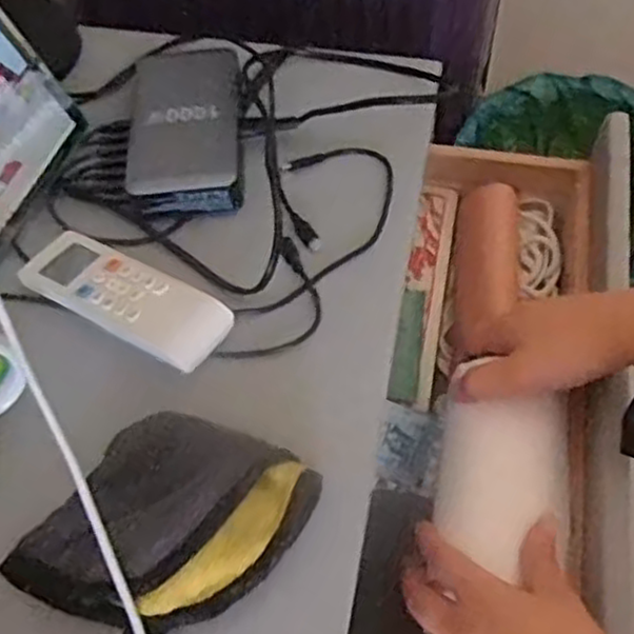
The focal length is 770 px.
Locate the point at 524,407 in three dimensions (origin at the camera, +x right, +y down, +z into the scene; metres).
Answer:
(0.125, 0.054, 0.457)

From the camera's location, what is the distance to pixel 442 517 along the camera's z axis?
446 mm

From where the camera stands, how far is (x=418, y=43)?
66.6 cm

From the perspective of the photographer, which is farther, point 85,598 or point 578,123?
point 578,123

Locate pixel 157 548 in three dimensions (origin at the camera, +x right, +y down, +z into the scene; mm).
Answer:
(-75, 109, 361)

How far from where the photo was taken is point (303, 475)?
0.40 metres

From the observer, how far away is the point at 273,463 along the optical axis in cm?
39.8

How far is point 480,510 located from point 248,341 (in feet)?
0.54

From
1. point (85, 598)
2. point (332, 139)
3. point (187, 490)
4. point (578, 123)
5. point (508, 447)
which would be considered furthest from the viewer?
point (578, 123)

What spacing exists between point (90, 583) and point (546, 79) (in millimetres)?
661

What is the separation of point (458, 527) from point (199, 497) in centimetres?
15.3

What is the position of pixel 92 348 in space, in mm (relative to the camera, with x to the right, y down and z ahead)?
(-135, 19, 465)

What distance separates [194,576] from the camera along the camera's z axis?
0.36 m

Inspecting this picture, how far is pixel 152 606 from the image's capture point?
353 mm

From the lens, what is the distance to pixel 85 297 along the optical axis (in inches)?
17.82

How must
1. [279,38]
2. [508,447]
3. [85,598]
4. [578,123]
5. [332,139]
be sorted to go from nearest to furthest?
[85,598]
[508,447]
[332,139]
[279,38]
[578,123]

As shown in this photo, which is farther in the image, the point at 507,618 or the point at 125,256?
the point at 125,256

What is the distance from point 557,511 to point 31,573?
27.6 cm

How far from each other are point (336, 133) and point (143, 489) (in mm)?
264

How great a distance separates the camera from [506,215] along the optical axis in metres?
0.60

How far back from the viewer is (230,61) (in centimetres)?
53.9

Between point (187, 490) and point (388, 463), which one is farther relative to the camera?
point (388, 463)
